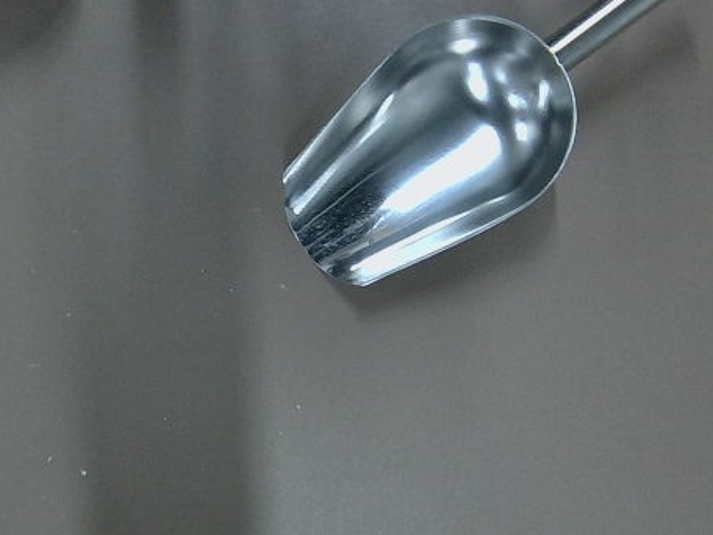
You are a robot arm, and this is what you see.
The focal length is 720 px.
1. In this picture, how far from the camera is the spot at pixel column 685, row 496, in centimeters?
Around 38.0cm.
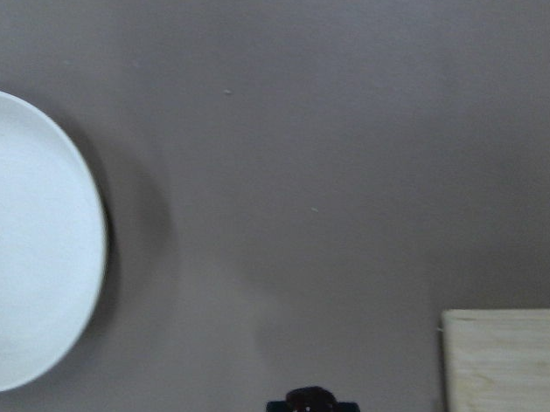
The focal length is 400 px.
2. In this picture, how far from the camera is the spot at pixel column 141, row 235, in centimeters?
Around 27.9cm.
